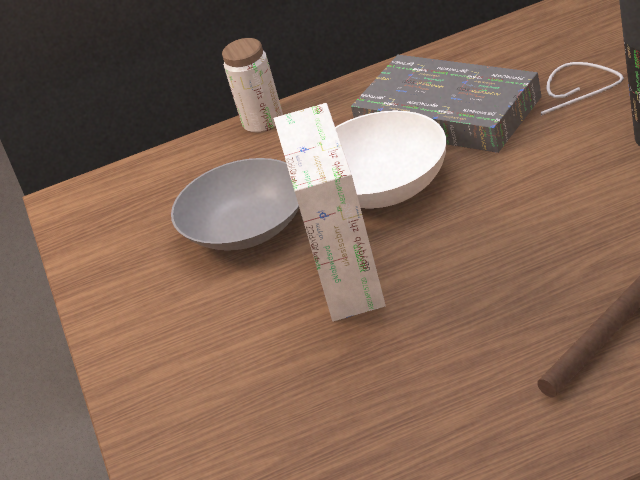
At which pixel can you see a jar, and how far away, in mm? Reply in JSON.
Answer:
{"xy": [252, 84], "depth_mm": 2077}

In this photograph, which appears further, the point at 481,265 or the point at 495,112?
the point at 495,112

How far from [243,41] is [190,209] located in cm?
27.8

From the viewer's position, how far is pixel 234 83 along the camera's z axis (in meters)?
2.083

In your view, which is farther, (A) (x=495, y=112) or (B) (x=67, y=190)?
(B) (x=67, y=190)

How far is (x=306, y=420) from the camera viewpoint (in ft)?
5.382

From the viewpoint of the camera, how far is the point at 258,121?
211.4cm

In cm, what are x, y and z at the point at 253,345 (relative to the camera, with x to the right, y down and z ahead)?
(-8.0, 12.7, 176.2)

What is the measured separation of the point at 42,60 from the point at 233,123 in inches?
14.24

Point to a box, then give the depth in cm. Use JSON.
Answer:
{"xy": [330, 211], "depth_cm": 166.9}

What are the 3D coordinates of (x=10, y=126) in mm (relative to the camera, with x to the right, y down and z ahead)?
(-500, -183, 2358)

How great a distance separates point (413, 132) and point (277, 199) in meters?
0.207

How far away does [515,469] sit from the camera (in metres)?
1.514

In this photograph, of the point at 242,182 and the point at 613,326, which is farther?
the point at 242,182

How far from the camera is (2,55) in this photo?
7.510 feet

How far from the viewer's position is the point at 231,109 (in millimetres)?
2472

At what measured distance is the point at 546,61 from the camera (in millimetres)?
2112

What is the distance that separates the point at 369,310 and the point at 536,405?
0.886 ft

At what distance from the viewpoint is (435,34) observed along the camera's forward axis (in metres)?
2.523
